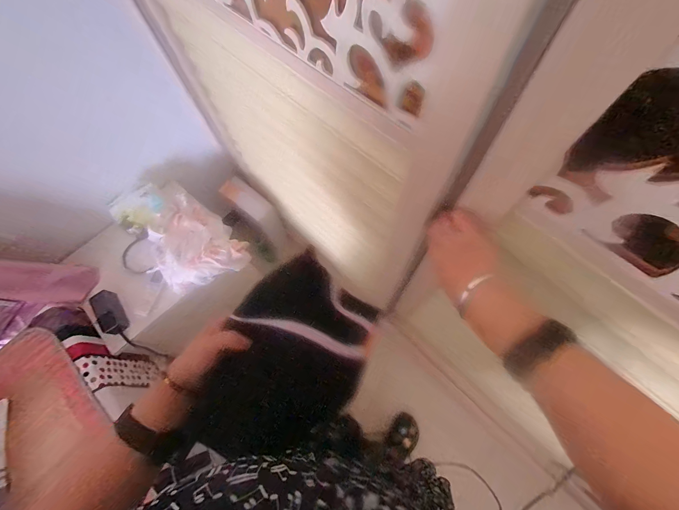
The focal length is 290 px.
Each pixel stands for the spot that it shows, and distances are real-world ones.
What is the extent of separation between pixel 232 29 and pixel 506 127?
1.531 ft

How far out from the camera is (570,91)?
19.6 centimetres

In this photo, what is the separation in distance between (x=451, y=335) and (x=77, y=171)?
1265 mm

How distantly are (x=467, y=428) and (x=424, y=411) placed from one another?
152mm

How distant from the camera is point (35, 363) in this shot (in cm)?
83.7

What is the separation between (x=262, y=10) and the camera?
373 mm

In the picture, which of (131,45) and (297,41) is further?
(131,45)

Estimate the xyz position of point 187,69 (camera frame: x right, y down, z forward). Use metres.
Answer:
(-0.457, -0.558, 0.888)

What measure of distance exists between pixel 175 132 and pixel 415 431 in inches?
53.69

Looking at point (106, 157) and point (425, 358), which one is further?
point (425, 358)

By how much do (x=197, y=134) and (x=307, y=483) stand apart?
1176mm

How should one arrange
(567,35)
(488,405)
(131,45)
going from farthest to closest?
(488,405) → (131,45) → (567,35)

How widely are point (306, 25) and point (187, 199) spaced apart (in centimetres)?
88.8

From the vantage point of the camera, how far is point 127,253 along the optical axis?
1.052 m

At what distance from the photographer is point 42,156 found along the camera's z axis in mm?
685

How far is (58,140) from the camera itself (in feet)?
2.202

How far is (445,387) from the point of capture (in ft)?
3.517

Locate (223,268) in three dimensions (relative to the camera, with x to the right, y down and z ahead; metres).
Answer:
(-0.372, 0.044, 0.946)

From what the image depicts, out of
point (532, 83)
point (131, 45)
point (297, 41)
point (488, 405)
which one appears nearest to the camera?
point (532, 83)

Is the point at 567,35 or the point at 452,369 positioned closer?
the point at 567,35

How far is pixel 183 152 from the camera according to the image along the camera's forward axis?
1.089 meters

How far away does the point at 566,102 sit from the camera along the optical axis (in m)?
0.203

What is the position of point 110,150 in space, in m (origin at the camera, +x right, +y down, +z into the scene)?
(-0.648, -0.295, 0.834)
